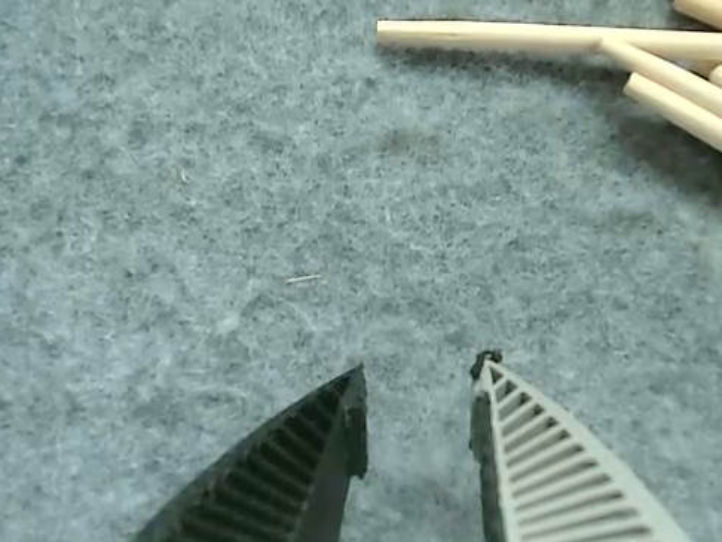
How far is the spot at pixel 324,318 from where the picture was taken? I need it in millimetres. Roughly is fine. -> 145
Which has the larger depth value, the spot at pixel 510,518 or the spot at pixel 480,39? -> spot at pixel 480,39
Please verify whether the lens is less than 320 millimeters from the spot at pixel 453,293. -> Yep.
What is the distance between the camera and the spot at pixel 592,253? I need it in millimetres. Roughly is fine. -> 141
